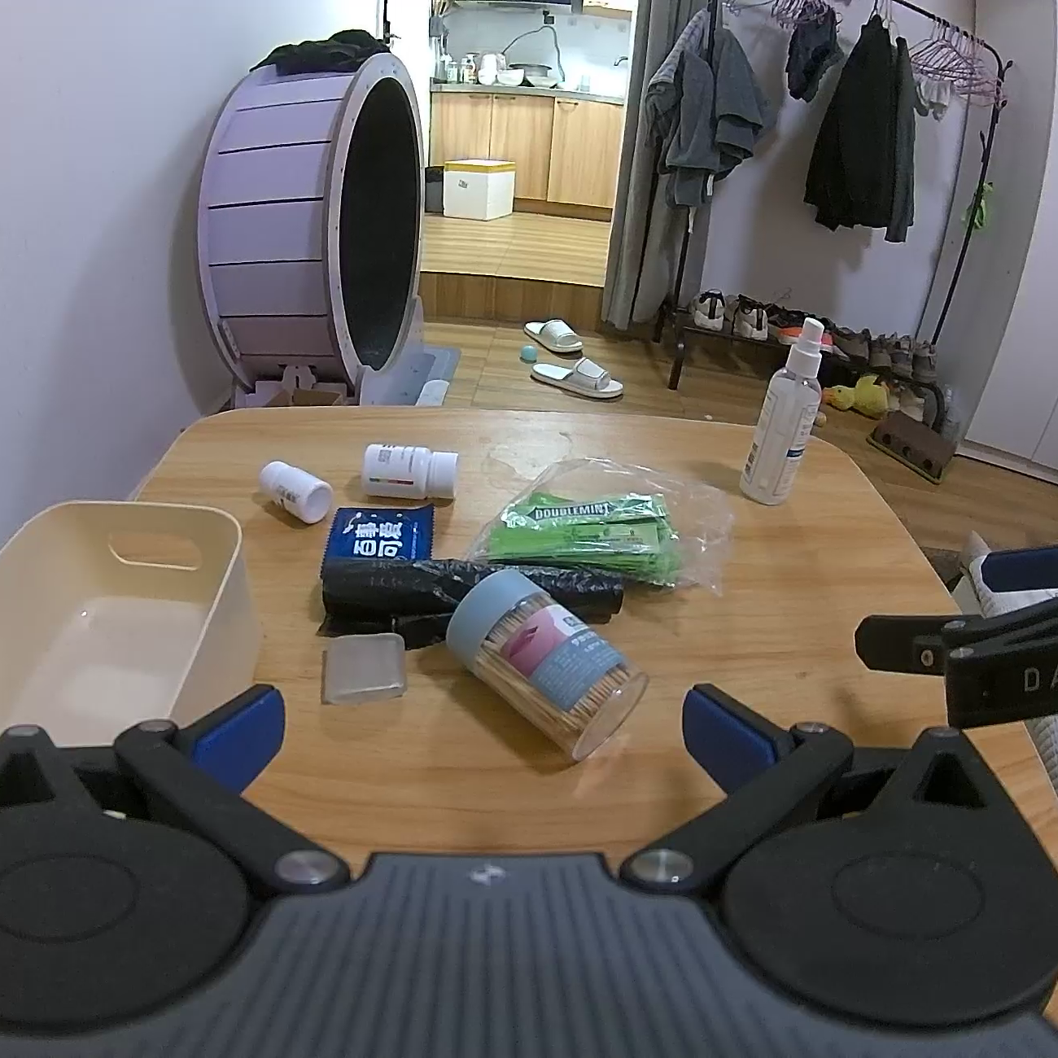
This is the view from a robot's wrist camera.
Which one is more distant from the lens: the jar at [562, 677] or the green packet? Answer: The green packet.
Tell me if the jar at [562, 677] would slide into a 0.03 m opening without touching the sides. Answer yes or no. Answer: No.
Judging from the image, how far is the jar at [562, 677] from the green packet at [625, 534]? A rough figure will do. Answer: Approx. 0.12 m.
Depth to the purple cat wheel, please. A rough figure will do. Answer: Approx. 0.89 m.
wondering how long the jar at [562, 677] is
A rough figure will do. Answer: Approx. 0.09 m.
